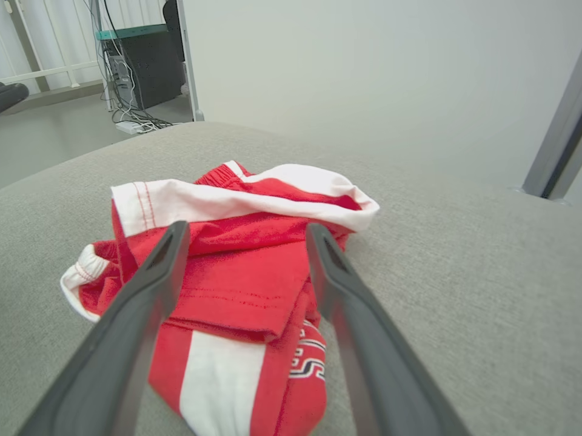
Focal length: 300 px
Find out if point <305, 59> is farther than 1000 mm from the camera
no
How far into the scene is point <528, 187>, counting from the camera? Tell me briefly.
I'd estimate 595 mm.
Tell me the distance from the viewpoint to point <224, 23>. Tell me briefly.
Somewhere near 829 mm.
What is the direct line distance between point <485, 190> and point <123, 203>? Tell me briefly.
It comes to 370 mm.
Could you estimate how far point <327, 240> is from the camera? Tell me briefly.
Looks like 100 mm.
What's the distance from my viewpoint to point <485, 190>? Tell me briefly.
It's about 356 mm away.
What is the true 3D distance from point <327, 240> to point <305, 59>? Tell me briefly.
Straight line: 751 mm.
